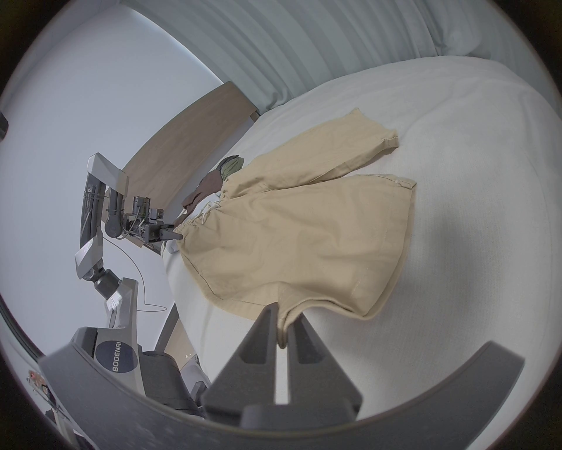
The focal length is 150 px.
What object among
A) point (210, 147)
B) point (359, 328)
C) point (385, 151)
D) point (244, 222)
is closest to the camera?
point (359, 328)

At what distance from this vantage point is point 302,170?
245 mm

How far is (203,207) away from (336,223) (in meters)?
0.452

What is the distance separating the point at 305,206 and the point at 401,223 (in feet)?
0.381

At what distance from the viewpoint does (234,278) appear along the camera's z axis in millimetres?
216

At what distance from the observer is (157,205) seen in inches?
31.69

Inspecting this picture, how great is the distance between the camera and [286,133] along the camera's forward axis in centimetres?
49.7

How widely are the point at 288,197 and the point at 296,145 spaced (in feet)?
0.601

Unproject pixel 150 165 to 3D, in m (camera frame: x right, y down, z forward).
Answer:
(-0.842, -0.395, 0.757)

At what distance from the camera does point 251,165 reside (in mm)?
398

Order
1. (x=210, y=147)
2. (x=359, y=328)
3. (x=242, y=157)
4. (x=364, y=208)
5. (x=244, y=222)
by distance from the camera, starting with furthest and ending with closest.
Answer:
(x=210, y=147) → (x=242, y=157) → (x=244, y=222) → (x=364, y=208) → (x=359, y=328)

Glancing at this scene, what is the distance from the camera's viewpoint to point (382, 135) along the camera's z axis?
16.9 centimetres

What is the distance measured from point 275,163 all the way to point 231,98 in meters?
1.281

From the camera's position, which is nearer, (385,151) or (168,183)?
(385,151)

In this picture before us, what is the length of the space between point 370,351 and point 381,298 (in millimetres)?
46

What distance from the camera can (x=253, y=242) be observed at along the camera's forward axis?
23.4 cm

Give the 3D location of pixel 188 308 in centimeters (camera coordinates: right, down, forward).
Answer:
(-20.2, 18.1, 27.8)

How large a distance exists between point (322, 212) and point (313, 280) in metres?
0.081

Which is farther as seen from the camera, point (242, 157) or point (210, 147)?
point (210, 147)

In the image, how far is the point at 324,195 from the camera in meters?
0.191

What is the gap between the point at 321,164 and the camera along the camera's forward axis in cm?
22.3

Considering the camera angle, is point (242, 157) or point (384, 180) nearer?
point (384, 180)

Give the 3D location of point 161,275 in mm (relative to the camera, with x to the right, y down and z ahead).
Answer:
(-853, 351, 890)
